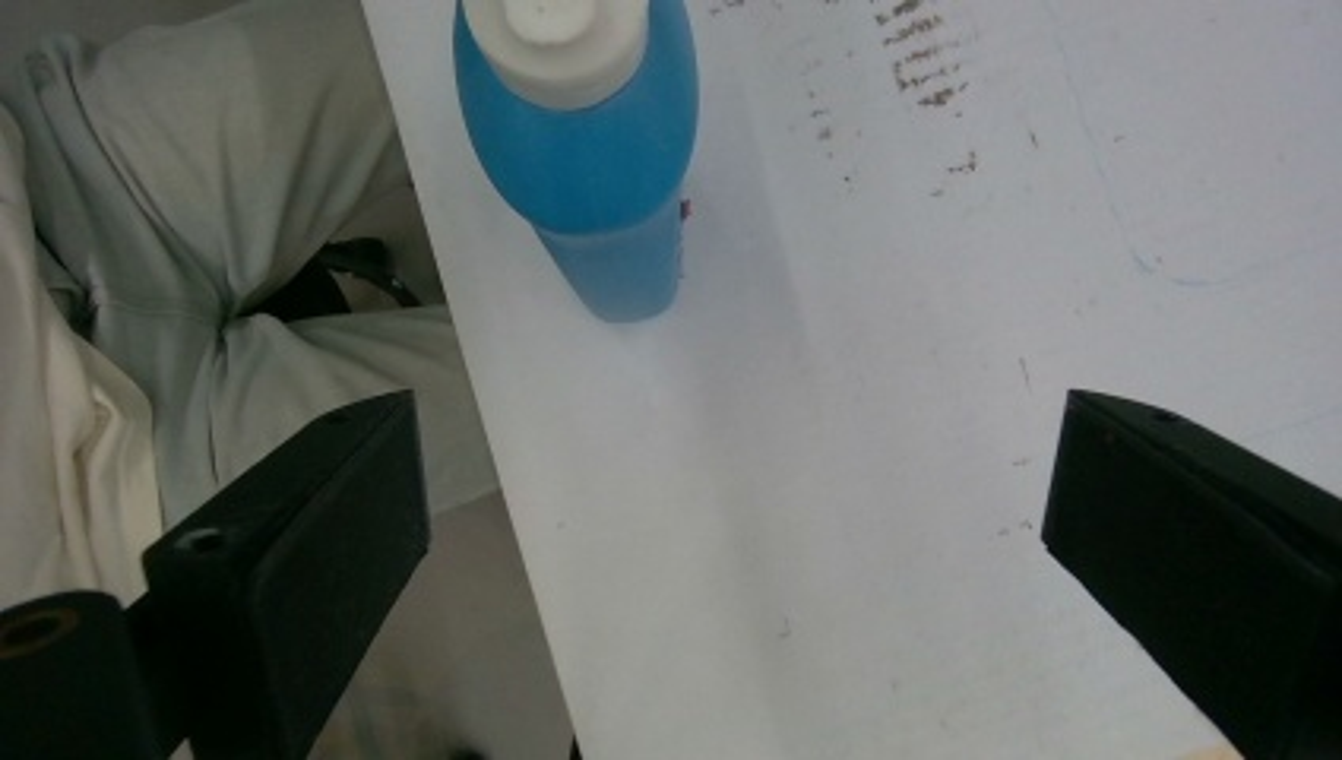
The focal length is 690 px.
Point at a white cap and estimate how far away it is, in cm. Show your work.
Pixel: (561, 45)
Opposite edges: (485, 55), (640, 55)
Span in pixels = 640 - 485 = 155 px
True span ~ 2.7 cm
Distance = focal length * true span / span in pixels = 690 * 2.7 / 155 = 12.0 cm
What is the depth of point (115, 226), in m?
0.416
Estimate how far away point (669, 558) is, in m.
0.305
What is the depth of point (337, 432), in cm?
8.2
